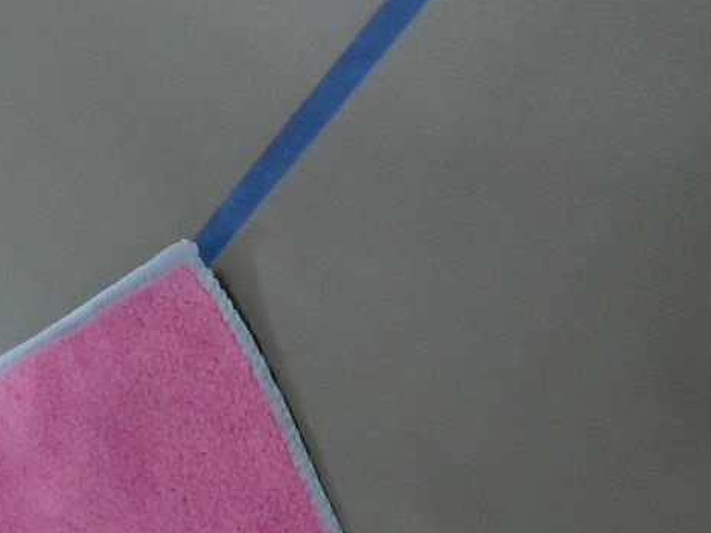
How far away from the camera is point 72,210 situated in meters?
0.24

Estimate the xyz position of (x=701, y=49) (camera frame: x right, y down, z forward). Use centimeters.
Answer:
(8.2, -5.1, 17.2)

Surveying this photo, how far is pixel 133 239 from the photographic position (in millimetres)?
235

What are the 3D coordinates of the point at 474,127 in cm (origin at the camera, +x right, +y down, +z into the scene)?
(3.2, -3.8, 19.2)

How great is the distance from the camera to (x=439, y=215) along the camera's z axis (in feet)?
0.64

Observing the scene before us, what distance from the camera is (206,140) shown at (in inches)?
8.80

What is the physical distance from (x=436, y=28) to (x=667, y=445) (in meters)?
0.12

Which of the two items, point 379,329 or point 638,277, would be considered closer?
point 638,277

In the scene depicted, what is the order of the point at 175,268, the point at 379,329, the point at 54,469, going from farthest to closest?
the point at 54,469 → the point at 175,268 → the point at 379,329

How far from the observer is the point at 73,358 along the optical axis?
9.65 inches

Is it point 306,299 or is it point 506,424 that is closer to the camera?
point 506,424

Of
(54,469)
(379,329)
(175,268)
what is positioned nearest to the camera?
(379,329)

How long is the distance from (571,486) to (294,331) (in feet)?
0.29

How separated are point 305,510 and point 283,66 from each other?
0.14 metres

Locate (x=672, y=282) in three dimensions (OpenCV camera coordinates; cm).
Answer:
(7.7, 0.4, 17.6)

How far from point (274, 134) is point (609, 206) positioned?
0.321 feet

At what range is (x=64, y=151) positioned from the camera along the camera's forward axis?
246 mm

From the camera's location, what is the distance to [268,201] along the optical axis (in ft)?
0.71

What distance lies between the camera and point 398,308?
0.20 m

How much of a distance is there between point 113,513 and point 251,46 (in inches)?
6.45

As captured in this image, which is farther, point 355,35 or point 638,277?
point 355,35

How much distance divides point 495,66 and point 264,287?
0.09 metres

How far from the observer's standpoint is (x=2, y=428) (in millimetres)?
259
